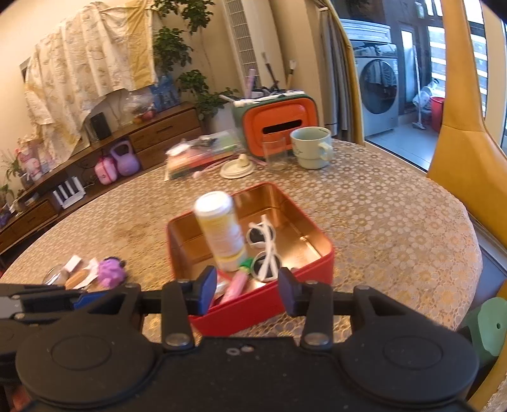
the upright white bottle at (221, 231) camera depth = 27 cm
the red tin at (252, 307) observed depth = 23 cm
object width the upright white bottle at (221, 231) = 4 cm
